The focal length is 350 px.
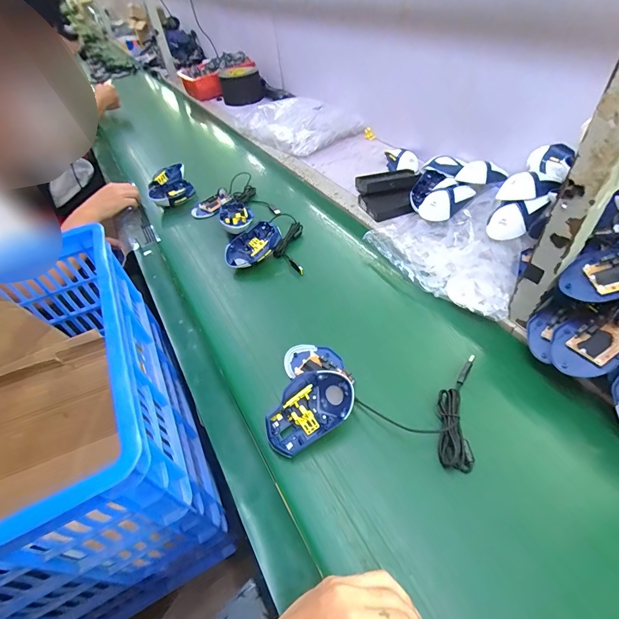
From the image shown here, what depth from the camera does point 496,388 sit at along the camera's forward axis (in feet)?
1.694

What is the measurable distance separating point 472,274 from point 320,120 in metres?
0.695

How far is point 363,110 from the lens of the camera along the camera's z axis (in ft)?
4.415

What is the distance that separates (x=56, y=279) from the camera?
0.605 m

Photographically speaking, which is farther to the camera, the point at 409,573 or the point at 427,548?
the point at 427,548

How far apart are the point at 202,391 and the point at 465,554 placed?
0.417m

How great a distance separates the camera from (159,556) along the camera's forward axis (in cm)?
47.5

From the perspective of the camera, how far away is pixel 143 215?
87.7cm

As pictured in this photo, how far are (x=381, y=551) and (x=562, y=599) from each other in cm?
22.5

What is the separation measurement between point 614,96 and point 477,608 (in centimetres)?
56.7

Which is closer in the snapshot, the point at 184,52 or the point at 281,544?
the point at 281,544

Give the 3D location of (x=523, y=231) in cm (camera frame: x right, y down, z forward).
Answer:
(35.0, -12.8, 57.1)

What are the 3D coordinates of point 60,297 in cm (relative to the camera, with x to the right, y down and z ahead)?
(-45.0, -2.1, 63.2)

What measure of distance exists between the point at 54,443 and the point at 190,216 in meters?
0.536

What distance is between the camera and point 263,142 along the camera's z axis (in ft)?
3.570

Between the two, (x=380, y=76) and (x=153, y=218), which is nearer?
(x=153, y=218)

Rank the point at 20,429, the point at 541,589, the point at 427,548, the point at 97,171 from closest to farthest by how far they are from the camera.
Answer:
the point at 541,589, the point at 427,548, the point at 20,429, the point at 97,171

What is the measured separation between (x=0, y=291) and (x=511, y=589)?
84.4 cm

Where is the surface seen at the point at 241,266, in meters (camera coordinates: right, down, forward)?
(-0.132, -0.083, 0.672)

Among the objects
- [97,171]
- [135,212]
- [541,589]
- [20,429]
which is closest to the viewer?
[541,589]

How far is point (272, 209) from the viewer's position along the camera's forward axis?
2.722 ft

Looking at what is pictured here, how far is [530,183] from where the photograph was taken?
57.1 cm

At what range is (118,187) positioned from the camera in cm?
84.0
